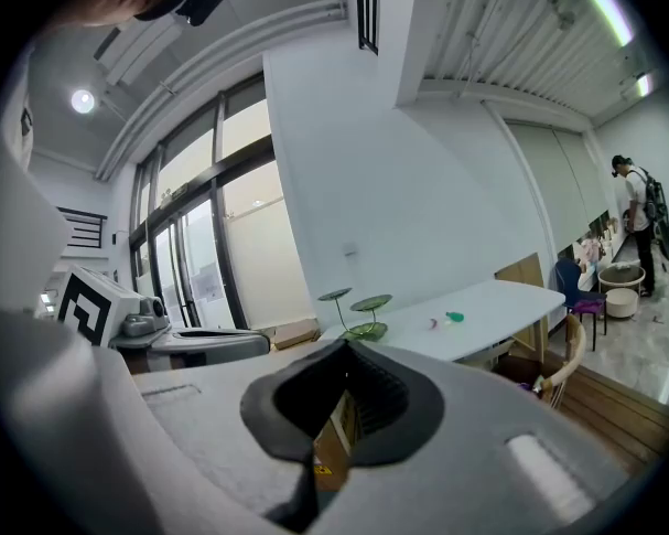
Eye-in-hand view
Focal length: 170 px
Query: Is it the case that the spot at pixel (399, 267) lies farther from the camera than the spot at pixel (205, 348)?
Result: yes
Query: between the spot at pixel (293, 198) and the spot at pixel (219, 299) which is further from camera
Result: the spot at pixel (219, 299)
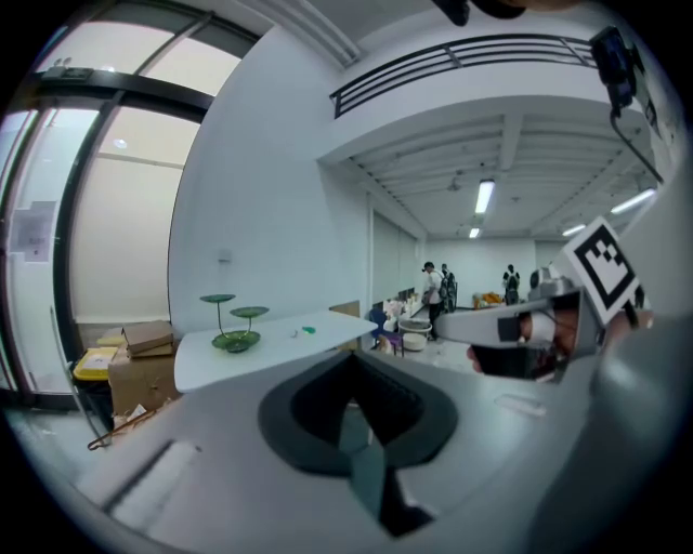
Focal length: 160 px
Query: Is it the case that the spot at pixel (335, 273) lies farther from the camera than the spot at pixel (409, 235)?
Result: no
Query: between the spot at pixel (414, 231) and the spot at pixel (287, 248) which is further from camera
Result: the spot at pixel (414, 231)
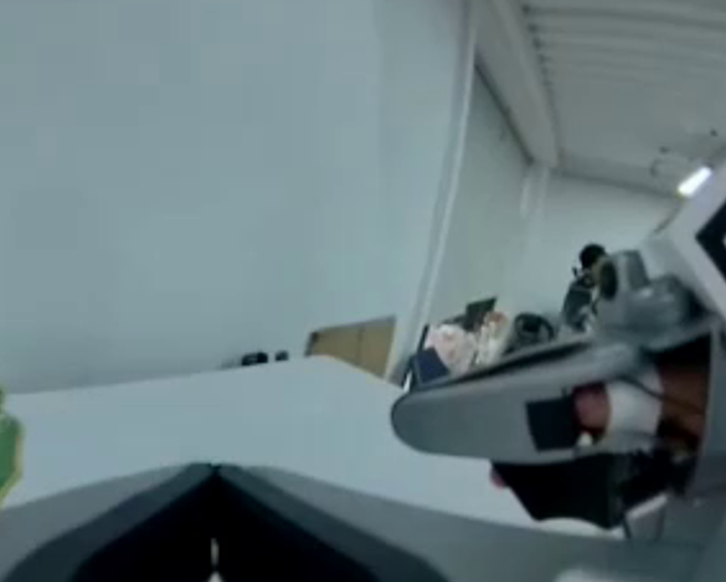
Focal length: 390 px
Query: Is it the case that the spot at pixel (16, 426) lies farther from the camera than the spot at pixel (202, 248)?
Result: no
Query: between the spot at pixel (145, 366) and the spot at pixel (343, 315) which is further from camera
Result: the spot at pixel (343, 315)
